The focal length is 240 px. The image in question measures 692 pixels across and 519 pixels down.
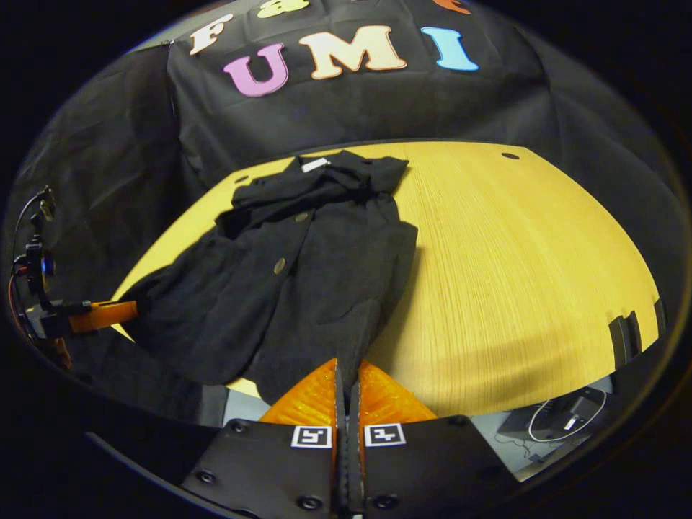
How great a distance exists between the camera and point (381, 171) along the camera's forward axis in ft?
1.525

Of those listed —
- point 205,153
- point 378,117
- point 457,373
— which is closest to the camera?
point 457,373

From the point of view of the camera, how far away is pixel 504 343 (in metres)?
0.184

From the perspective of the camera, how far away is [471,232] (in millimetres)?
314

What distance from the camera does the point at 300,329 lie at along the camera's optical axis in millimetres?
225

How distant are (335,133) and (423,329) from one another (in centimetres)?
94.4

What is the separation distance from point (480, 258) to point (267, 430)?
0.305 m

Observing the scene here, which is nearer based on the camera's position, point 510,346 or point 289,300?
point 510,346

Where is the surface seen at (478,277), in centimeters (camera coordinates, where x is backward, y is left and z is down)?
(-25.3, -15.9, 2.1)

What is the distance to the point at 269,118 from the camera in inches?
32.09

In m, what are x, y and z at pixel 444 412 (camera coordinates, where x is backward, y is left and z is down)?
(-0.150, -0.087, 0.146)

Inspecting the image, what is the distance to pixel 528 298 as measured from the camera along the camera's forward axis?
0.700ft

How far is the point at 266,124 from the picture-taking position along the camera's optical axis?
32.97 inches

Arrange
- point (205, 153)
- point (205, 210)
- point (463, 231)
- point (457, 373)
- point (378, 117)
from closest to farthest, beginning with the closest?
point (457, 373), point (463, 231), point (205, 210), point (378, 117), point (205, 153)

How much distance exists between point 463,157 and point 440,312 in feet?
1.838

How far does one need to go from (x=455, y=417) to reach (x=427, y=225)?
31.9cm

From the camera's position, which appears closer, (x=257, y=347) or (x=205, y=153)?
(x=257, y=347)

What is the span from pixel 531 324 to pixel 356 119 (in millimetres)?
956

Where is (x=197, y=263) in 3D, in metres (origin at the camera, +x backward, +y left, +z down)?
(-0.352, 0.256, 0.001)

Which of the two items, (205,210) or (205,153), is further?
(205,153)

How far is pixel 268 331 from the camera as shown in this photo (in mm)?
236

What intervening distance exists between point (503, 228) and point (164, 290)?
22.05 inches

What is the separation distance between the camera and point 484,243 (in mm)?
293
